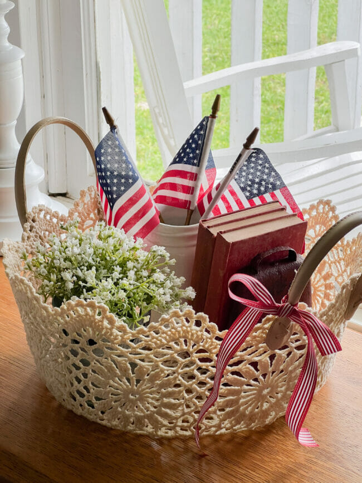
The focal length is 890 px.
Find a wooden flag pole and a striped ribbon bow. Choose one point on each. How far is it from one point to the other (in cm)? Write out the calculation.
Wooden flag pole: at (204, 155), depth ≈ 101.9 cm
Striped ribbon bow: at (310, 359), depth ≈ 83.0 cm
Offset in the image plane ≈ 22.7 cm
Depth offset = 101.9 - 83.0 = 18.9 cm
Straight-line distance = √(offset in the image plane² + depth offset²) = √(22.7² + 18.9²) = 29.5 cm
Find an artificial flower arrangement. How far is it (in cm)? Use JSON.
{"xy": [107, 272], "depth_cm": 90.0}
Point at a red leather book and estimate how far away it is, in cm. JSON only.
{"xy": [243, 254], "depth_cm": 89.8}
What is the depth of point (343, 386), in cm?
99.3
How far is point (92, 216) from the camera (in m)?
1.145
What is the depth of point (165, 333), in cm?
82.0
